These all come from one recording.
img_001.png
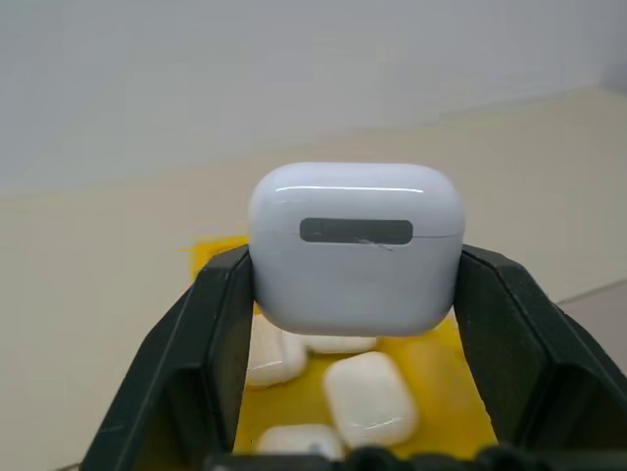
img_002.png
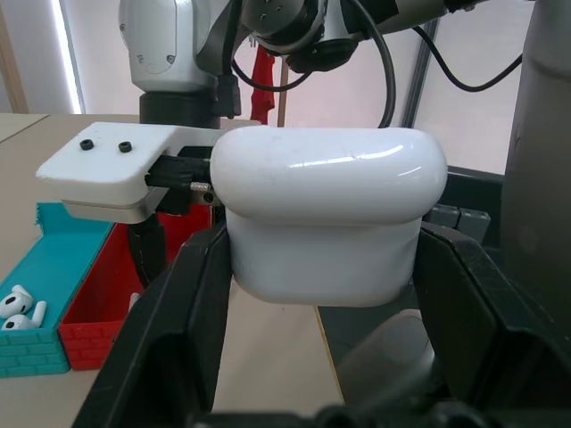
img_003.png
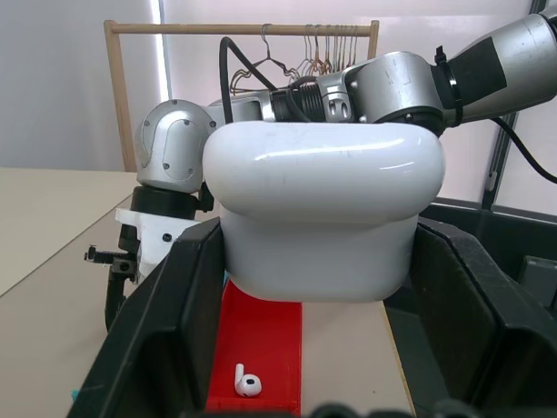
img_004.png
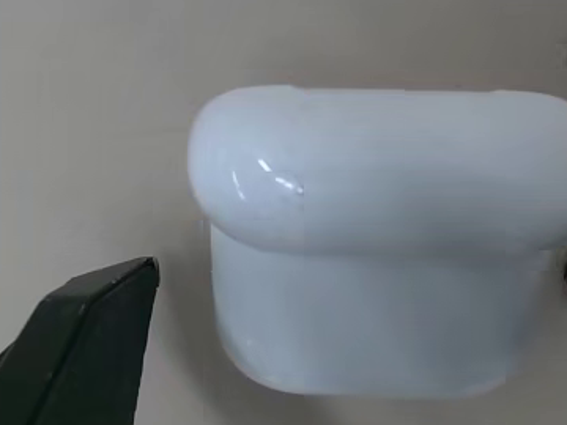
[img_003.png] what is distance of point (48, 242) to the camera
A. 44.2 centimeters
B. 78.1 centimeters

A

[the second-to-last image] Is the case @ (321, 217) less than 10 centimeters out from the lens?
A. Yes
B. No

A

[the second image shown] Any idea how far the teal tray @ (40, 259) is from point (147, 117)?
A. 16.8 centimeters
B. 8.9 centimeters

A

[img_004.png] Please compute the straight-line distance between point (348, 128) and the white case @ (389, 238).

1.5 centimeters

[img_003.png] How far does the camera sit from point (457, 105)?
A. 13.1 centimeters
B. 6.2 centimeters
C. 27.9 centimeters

C

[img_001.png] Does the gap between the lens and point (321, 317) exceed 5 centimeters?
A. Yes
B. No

A

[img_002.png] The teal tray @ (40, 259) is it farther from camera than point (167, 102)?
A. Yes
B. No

A

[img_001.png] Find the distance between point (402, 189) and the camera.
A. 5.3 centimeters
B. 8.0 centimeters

B

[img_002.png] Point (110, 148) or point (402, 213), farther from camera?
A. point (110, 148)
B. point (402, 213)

A

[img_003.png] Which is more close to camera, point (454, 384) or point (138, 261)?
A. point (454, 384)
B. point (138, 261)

A

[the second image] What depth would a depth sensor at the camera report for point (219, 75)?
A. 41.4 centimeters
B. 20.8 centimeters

B

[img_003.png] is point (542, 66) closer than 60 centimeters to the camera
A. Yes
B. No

A

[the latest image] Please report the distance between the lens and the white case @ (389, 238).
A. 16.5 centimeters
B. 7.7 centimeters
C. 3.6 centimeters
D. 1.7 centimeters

B

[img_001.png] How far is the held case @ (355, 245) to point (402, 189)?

1.5 centimeters

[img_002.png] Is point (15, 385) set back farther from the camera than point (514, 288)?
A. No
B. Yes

B

